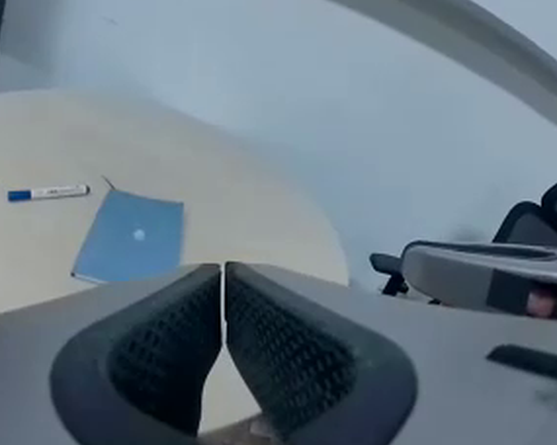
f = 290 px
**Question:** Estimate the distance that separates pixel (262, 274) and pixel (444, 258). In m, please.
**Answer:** 0.108 metres

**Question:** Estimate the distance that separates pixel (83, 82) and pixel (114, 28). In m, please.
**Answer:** 0.302 metres

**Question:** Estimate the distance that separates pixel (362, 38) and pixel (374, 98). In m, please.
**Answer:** 0.236 metres

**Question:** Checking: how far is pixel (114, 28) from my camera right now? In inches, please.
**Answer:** 35.1 inches

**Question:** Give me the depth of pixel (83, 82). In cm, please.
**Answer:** 101.7 centimetres

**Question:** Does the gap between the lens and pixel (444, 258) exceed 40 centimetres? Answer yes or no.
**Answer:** No

